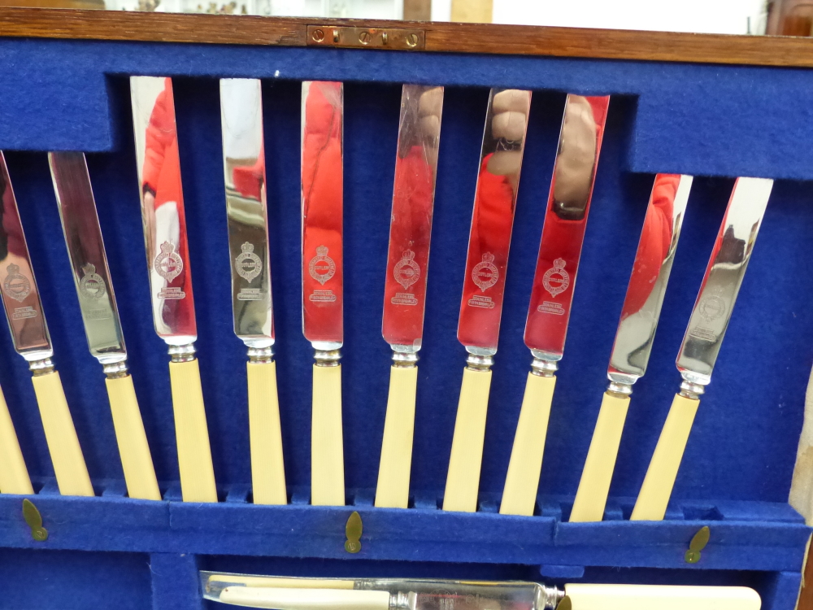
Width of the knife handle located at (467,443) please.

About 1.7 centimeters

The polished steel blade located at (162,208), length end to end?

About 14.4 centimeters

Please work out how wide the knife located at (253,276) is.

About 2.0 centimeters

